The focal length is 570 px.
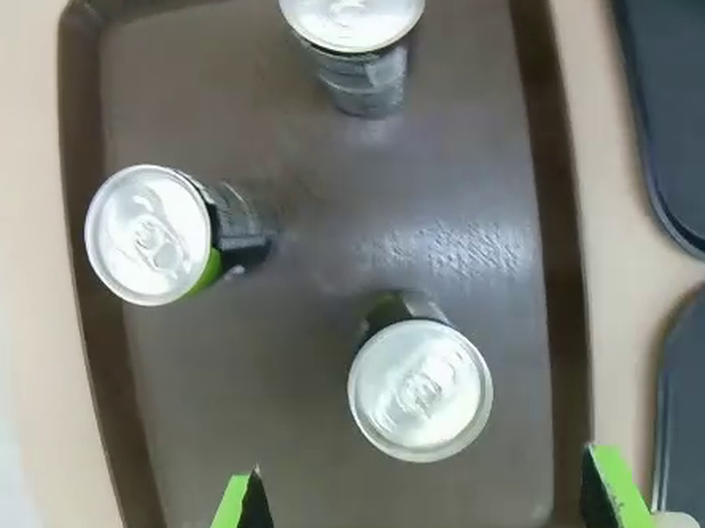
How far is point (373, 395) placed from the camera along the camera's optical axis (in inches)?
8.06

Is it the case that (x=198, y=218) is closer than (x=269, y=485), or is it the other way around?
(x=198, y=218)

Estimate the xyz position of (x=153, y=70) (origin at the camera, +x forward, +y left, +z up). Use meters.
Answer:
(0.320, 0.119, 0.117)

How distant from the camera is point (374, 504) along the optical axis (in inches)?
13.00

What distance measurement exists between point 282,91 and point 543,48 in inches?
5.85

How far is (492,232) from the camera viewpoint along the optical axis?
1.033 ft

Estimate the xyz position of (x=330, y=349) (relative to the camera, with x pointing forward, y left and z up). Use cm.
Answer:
(32.5, 1.3, -4.8)

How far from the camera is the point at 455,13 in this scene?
0.307 m

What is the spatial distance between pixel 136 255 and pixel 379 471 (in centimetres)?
20.2

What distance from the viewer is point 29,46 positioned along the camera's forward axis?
324 millimetres

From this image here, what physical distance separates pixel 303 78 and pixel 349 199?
0.075 m

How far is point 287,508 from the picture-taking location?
13.13 inches

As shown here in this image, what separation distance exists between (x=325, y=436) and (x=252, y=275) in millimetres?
104

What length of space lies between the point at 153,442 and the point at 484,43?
0.312 metres

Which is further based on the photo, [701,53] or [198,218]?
[701,53]

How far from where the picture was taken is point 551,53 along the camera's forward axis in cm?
29.1

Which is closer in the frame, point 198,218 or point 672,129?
point 198,218

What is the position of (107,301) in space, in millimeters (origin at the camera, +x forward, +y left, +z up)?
(324, 147, -20)

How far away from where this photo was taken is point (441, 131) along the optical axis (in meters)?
0.313

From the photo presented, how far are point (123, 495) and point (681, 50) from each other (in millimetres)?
444

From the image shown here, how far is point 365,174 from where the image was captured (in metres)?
0.317
